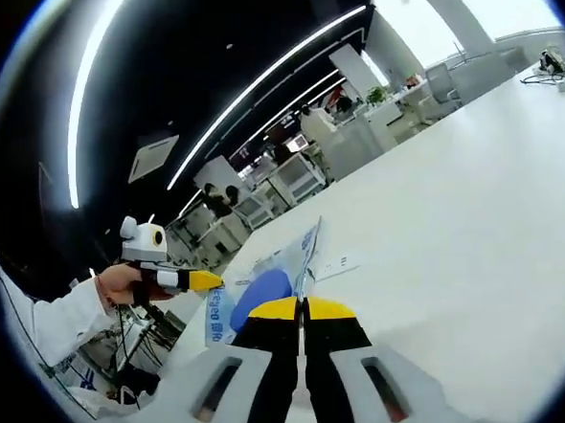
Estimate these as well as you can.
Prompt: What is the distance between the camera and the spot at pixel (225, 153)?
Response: 5841 millimetres.

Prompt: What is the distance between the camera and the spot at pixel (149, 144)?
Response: 2615 millimetres.

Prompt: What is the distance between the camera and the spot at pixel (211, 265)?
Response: 4627 millimetres.

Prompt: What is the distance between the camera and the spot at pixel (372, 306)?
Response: 271 millimetres.

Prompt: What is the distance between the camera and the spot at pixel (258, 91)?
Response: 4377 millimetres.

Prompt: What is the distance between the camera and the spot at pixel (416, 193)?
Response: 414 millimetres.

